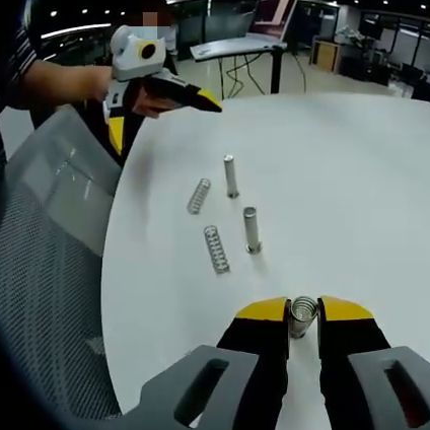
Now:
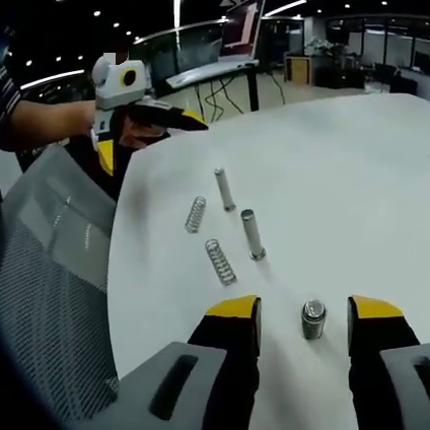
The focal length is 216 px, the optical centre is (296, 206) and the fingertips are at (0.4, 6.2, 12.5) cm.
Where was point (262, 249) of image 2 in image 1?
[258, 244]
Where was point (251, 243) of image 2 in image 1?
[248, 236]
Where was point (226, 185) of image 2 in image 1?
[233, 173]
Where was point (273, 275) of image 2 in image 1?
[267, 270]
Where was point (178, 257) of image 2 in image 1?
[177, 238]
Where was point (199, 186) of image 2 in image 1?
[206, 165]
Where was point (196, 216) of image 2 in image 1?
[199, 198]
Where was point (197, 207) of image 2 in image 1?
[201, 189]
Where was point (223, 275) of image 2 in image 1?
[217, 263]
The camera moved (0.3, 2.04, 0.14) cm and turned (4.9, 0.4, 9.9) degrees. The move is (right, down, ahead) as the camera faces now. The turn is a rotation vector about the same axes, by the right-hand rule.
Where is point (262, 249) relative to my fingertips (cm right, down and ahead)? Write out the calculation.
In image 1: (258, 244)
Lens distortion: small
Without the rotation = (258, 244) rotated by (-4.9, -0.4, -9.9) degrees = (265, 270)
Parallax in y = 270 - 249 = 21 px
Pixels from centre = 270 - 206 = 64 px
Depth = (focal length × move down - pixels from centre × move ahead) / parallax = (216 × 2.04 - 64 × 0.14) / 21 = (440.64 - 8.96) / 21 = 431.68 / 21 = 20.6 cm
Right of the camera = (x - centre x) × depth / focal length = (262 - 296) × 20.6 / 216 = -3.2 cm
Down from the camera = (y - centre y) × depth / focal length = (249 - 206) × 20.6 / 216 = 4.1 cm
Offset = (right, down, depth) - fingertips = (-3.2, 4.1, 20.6) - (0.4, 6.2, 12.5) = (-3.6, -2.1, 8.1) cm
If I closed now, would that point be between the fingertips? no
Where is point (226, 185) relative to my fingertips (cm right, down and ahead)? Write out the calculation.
In image 1: (233, 173)
Lens distortion: small
Without the rotation = (233, 173) rotated by (-4.9, -0.4, -9.9) degrees = (229, 203)
Parallax in y = 203 - 185 = 18 px
Pixels from centre = 203 - 206 = -3 px
Depth = (focal length × move down - pixels from centre × move ahead) / parallax = (216 × 2.04 - (-3) × 0.14) / 18 = (440.64 - (-0.42)) / 18 = 441.06 / 18 = 24.5 cm
Right of the camera ≈ -8.2 cm
Down from the camera ≈ -2.6 cm
Offset = (right, down, depth) - fingertips = (-8.2, -2.6, 24.5) - (0.4, 6.2, 12.5) = (-8.6, -8.8, 12.0) cm
If I closed now, would that point be between the fingertips? no
